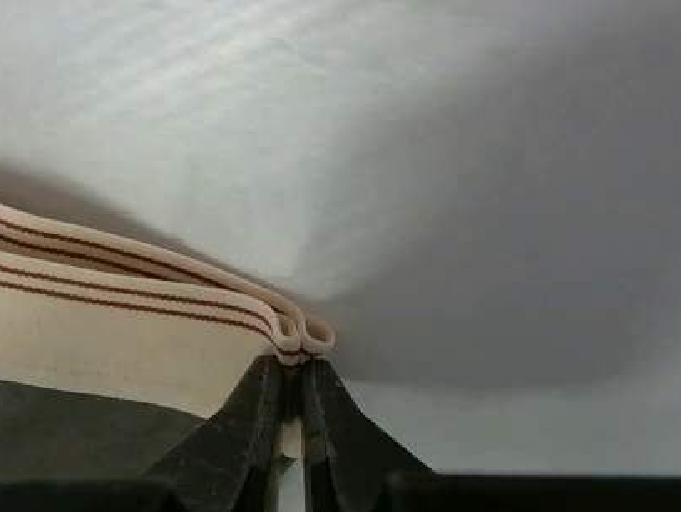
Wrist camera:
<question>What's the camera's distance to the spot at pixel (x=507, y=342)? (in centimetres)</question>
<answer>14.4 centimeters.</answer>
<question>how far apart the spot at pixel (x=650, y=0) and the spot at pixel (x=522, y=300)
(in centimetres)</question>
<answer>5.9 centimeters.</answer>
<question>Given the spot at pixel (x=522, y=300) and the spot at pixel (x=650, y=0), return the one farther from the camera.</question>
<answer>The spot at pixel (x=522, y=300).</answer>
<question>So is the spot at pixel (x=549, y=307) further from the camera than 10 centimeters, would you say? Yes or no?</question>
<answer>Yes.</answer>
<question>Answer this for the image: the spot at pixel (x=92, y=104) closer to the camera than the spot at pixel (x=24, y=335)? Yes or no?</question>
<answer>Yes.</answer>
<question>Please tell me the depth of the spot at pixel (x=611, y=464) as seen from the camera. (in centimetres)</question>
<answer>15.3 centimeters.</answer>
